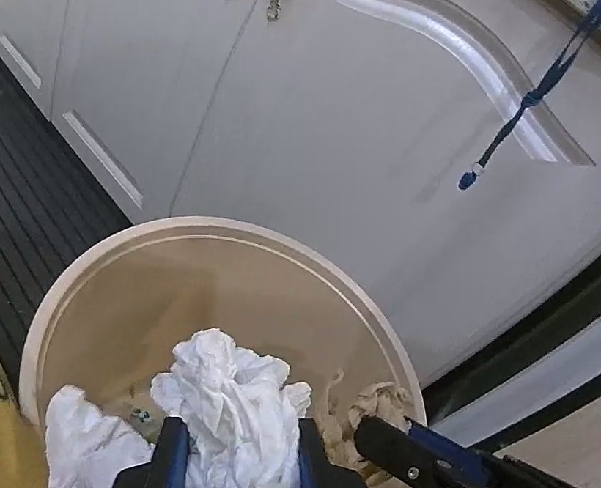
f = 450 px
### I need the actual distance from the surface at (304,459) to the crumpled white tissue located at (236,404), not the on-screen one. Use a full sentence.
The estimated distance from the crumpled white tissue located at (236,404) to the surface at (304,459) is 2.5 cm.

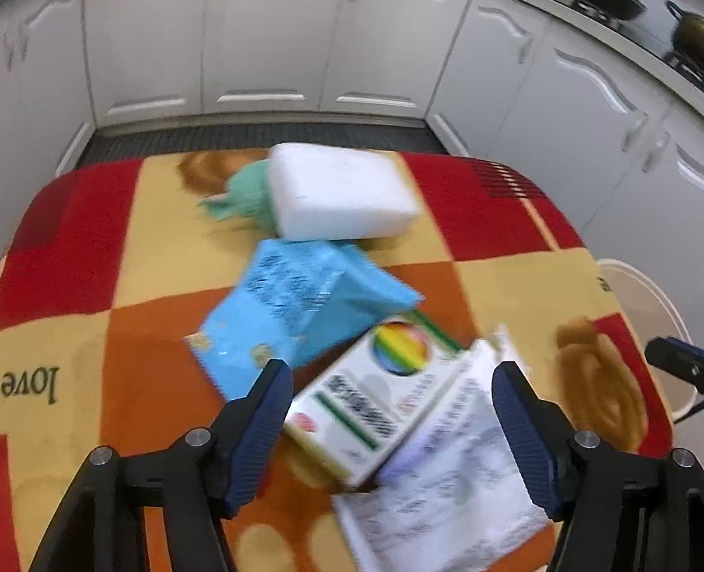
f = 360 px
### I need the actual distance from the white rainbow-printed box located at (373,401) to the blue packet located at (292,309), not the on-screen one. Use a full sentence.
The estimated distance from the blue packet located at (292,309) to the white rainbow-printed box located at (373,401) is 6.3 cm.

